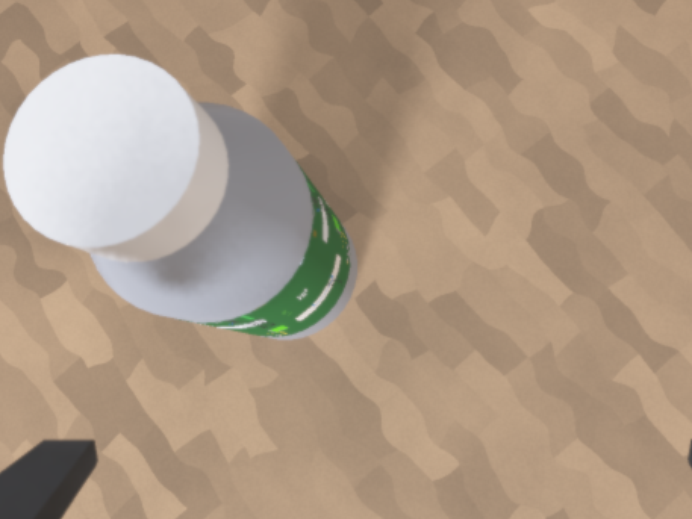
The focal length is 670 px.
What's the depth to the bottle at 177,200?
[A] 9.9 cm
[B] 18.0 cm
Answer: A
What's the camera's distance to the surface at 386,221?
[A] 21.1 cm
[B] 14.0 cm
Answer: A
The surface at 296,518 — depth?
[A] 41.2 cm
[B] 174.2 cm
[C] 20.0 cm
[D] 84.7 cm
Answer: C
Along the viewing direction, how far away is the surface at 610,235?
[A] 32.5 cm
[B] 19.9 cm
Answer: B
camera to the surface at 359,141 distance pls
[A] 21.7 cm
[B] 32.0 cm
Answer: A
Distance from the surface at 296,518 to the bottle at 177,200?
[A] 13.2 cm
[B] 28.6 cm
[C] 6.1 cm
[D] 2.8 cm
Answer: A
